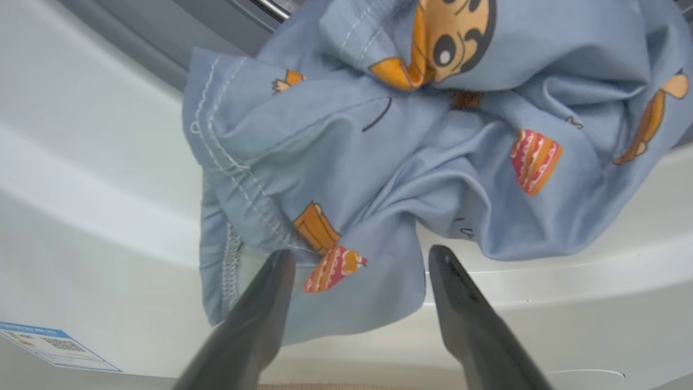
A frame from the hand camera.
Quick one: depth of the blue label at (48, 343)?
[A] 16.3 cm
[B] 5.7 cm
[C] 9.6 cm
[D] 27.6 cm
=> D
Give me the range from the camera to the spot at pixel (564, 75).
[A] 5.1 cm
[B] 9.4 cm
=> B
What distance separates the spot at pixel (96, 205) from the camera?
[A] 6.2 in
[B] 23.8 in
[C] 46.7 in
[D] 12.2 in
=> A
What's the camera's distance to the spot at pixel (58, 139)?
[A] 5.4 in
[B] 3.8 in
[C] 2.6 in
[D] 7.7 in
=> A
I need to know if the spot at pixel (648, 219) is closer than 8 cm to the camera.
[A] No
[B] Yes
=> A
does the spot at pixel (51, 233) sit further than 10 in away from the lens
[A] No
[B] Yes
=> A
